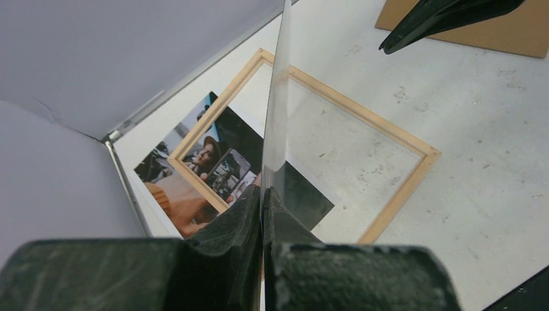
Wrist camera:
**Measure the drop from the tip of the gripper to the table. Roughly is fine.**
39cm

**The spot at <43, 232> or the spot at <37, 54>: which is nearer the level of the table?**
the spot at <43, 232>

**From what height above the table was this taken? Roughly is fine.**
54cm

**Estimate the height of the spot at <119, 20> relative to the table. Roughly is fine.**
20cm

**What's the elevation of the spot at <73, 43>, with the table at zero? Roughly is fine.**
22cm

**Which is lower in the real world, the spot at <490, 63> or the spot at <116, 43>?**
the spot at <490, 63>

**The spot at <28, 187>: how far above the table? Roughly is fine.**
21cm

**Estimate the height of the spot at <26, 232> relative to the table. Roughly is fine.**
23cm

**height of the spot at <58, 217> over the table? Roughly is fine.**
17cm

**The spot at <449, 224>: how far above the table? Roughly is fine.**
0cm

